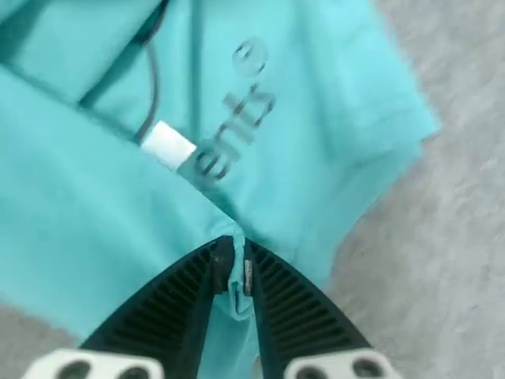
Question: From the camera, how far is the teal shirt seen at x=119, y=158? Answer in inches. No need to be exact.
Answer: 5 in, roughly.

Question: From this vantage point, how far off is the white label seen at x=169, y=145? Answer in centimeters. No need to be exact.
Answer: I'd estimate 13 cm.

